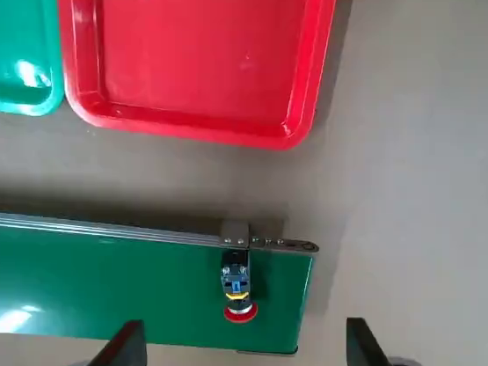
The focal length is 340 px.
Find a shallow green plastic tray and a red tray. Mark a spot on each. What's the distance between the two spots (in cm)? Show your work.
Shallow green plastic tray: at (23, 56), depth ≈ 36.4 cm
Red tray: at (220, 65), depth ≈ 37.3 cm
Difference across the image ≈ 21.1 cm
Depth difference = 37.3 - 36.4 = 0.9 cm
Straight-line distance = √(difference across the image² + depth difference²) = √(21.1² + 0.9²) = 21.1 cm
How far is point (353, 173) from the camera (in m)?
0.428
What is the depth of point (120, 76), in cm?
37.4
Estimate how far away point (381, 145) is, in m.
0.416
